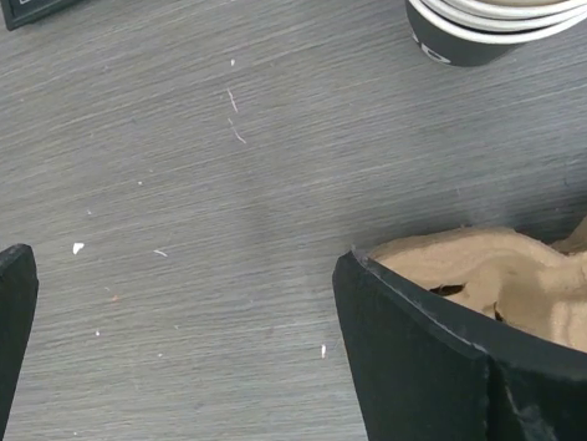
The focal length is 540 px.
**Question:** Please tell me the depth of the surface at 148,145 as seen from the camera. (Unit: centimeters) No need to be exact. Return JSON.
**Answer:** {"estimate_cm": 36}

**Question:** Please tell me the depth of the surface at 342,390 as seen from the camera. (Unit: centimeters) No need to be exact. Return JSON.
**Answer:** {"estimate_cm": 35}

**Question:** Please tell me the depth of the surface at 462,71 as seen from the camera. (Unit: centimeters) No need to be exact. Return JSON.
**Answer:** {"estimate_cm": 33}

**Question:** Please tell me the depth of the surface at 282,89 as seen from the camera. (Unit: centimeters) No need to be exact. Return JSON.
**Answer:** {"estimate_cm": 35}

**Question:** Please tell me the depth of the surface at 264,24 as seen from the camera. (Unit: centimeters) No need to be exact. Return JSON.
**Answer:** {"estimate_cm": 35}

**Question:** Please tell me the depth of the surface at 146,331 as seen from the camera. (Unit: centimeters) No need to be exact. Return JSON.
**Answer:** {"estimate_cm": 37}

